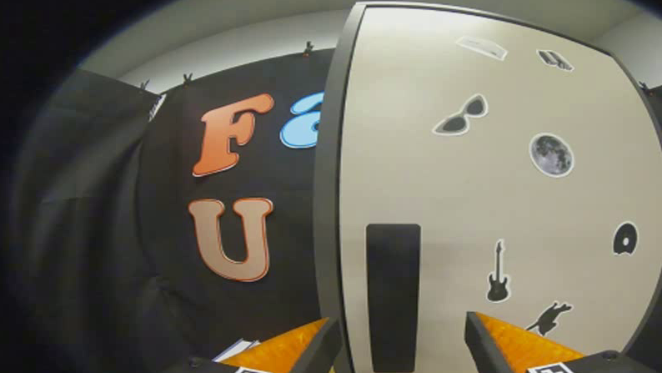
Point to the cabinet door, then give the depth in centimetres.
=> (505, 200), 18 centimeters
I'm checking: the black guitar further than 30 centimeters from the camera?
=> no
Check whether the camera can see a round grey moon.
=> yes
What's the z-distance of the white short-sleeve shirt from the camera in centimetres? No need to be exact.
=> I don't see the white short-sleeve shirt anywhere in the frame.
